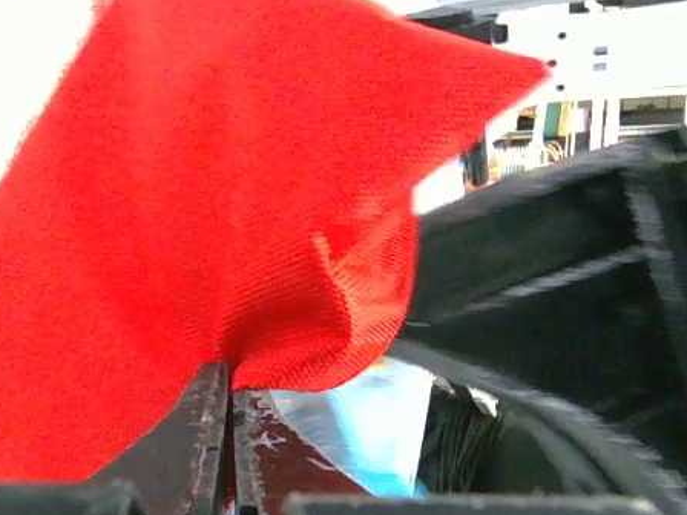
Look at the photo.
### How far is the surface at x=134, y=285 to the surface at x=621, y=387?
120 millimetres

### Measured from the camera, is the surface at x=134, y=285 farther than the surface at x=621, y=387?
No

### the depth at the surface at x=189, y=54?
125 millimetres

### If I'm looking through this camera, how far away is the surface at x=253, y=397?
118 millimetres

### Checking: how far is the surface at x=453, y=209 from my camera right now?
164 millimetres

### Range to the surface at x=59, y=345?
134 millimetres

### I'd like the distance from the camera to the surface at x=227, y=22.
124 millimetres

